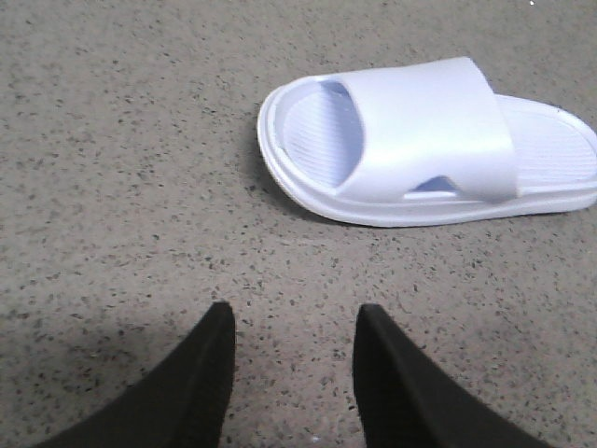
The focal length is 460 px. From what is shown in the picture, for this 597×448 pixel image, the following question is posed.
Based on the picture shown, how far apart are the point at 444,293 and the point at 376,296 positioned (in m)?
0.041

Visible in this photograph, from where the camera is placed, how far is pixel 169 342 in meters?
0.192

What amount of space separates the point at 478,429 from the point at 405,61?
31.4cm

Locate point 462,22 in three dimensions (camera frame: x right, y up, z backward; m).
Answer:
(0.139, 0.155, -0.395)

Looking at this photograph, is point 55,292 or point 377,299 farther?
point 377,299

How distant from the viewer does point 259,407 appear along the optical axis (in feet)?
0.623

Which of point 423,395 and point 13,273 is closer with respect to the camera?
point 423,395

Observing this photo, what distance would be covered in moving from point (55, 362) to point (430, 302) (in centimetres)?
17.4

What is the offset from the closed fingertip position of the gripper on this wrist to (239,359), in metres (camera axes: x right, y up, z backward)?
(-0.025, -0.033, -0.081)

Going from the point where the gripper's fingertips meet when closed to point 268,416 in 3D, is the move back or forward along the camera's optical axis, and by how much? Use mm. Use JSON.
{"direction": "forward", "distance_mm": 73}

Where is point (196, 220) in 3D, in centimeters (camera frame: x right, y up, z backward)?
(-5.0, -0.7, -22.4)

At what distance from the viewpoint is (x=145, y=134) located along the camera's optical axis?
241 millimetres

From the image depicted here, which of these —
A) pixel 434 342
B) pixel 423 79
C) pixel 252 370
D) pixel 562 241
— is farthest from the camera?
pixel 562 241

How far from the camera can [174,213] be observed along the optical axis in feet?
0.731

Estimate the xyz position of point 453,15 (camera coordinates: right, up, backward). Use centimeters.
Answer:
(13.2, 16.3, -39.7)

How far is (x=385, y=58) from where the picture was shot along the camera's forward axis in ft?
1.106

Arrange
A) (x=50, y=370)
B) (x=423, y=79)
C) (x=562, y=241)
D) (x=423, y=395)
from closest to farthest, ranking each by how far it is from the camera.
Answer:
(x=423, y=395) → (x=50, y=370) → (x=423, y=79) → (x=562, y=241)

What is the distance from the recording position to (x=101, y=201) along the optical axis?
21.5cm

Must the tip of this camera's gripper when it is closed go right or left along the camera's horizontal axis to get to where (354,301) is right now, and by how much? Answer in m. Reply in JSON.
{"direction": "right", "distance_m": 0.028}

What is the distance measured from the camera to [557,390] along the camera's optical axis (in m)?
0.237

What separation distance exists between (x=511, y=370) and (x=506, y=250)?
0.071 meters

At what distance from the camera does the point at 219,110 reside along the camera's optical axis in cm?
26.5

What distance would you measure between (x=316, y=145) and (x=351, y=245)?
0.056 metres

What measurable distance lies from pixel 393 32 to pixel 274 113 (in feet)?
0.571

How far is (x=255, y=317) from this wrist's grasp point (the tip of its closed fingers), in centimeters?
9.6

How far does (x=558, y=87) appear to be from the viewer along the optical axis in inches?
15.27

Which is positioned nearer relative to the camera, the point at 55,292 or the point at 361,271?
the point at 55,292
